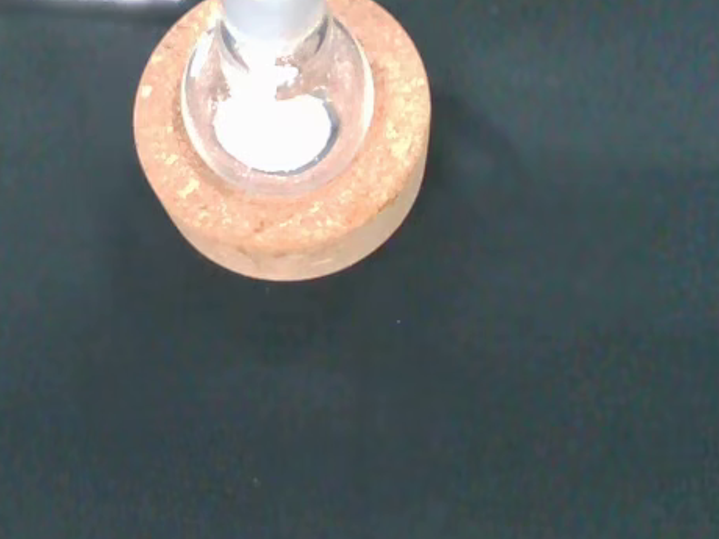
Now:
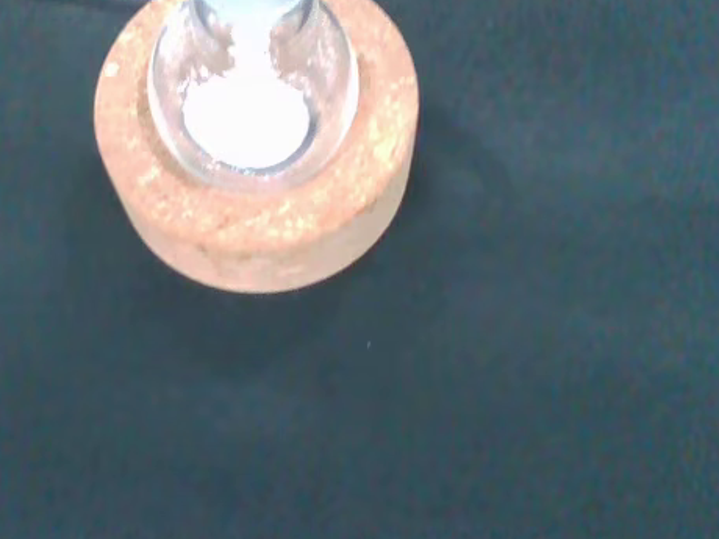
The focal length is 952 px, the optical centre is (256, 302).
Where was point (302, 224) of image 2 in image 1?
[331, 223]
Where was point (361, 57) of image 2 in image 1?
[375, 63]
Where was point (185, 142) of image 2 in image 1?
[219, 155]
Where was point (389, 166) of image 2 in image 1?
[407, 163]
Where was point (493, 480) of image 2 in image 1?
[517, 437]
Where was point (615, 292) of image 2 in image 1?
[622, 258]
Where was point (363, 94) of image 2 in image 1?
[378, 97]
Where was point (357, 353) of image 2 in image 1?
[388, 330]
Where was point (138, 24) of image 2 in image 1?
[167, 46]
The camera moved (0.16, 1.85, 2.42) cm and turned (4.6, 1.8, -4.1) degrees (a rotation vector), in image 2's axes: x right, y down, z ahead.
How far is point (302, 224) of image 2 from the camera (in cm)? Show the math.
Same point in image 1: (331, 223)
Lens distortion: small
Corrected for the turn = (331, 223) rotated by (-4.6, -1.8, 4.1) degrees = (303, 304)
Disparity in y = 304 - 224 = 80 px
Pixels from centre = 304 - 302 = 2 px
Depth = (focal length · move down - pixels from centre · move ahead) / disparity = (952 · 1.85 - 2 · 2.42) / 80 = (1761.2 - 4.84) / 80 = 1756.36 / 80 = 22.0 cm
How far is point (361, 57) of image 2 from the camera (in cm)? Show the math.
Same point in image 1: (375, 63)
Lens distortion: small
Corrected for the turn = (375, 63) rotated by (-4.6, -1.8, 4.1) degrees = (357, 151)
Disparity in y = 151 - 57 = 94 px
Pixels from centre = 151 - 302 = -151 px
Depth = (focal length · move down - pixels from centre · move ahead) / disparity = (952 · 1.85 - (-151) · 2.42) / 94 = (1761.2 - (-365.42)) / 94 = 2126.62 / 94 = 22.6 cm
